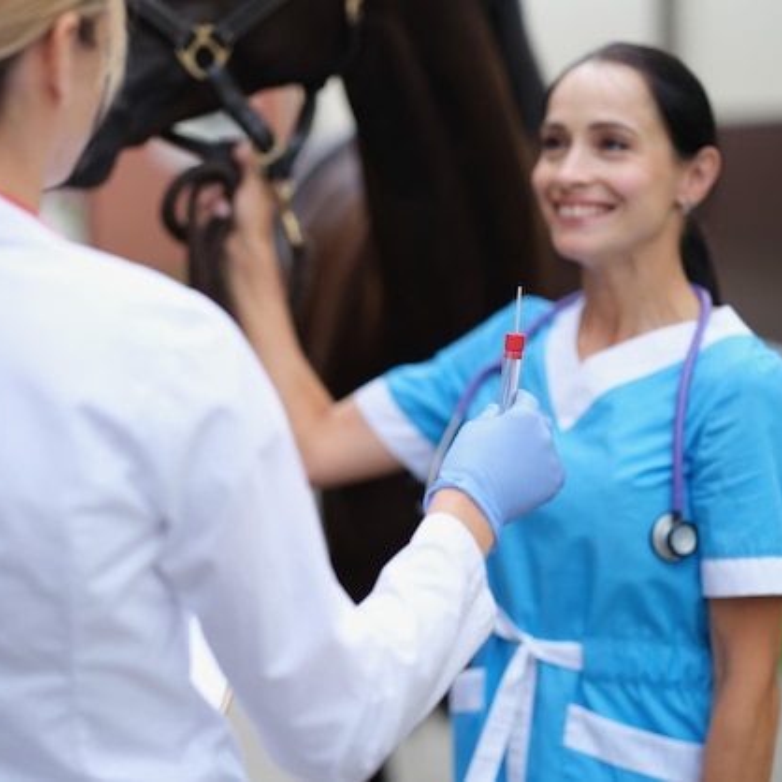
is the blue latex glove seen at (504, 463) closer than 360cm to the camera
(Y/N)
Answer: Y.
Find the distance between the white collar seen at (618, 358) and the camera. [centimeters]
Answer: 201.4cm.
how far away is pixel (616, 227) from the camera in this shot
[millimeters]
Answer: 2015mm.
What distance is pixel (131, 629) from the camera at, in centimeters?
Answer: 152.3cm.
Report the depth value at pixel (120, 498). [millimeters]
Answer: 1489mm.
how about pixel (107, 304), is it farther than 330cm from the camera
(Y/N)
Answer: N.
